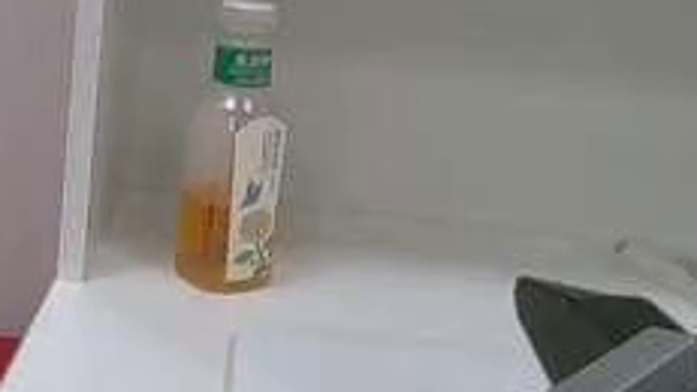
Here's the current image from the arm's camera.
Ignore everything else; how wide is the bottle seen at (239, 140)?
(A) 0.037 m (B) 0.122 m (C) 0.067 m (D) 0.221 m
(C) 0.067 m
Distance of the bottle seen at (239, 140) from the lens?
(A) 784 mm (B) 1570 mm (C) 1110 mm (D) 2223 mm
(A) 784 mm
